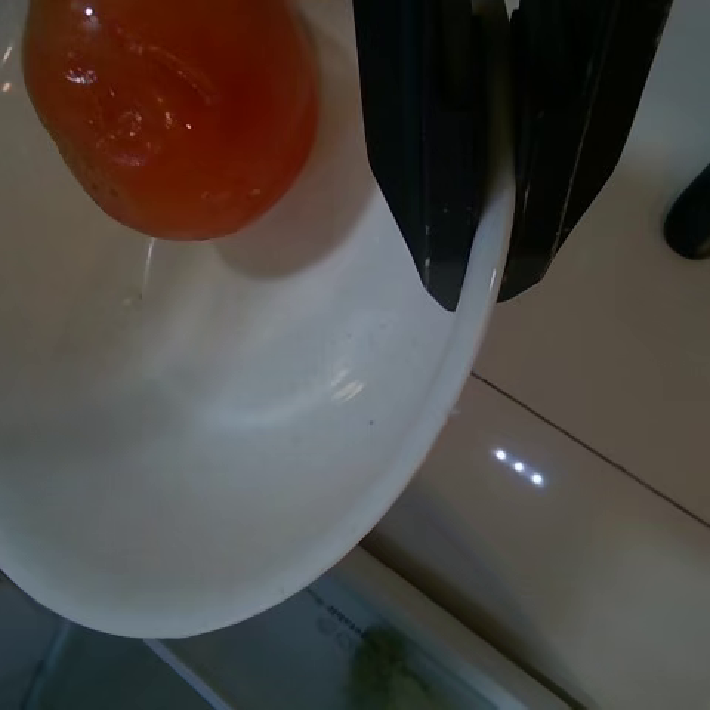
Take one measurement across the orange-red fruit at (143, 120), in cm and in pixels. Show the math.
Physical span ~ 5.3 cm
Edge pixels: (40, 120), (317, 120)
Span in the image = 317 - 40 = 277 px
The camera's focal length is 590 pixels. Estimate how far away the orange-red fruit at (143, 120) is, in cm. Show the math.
Distance = focal length * physical span / span in the image = 590 * 5.3 / 277 = 11.3 cm
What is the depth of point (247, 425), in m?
0.145
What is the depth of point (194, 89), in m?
0.107
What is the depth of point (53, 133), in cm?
11.2
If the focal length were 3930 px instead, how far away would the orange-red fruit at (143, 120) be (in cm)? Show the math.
Distance = focal length * physical span / span in the image = 3930 * 5.3 / 277 = 75.2 cm
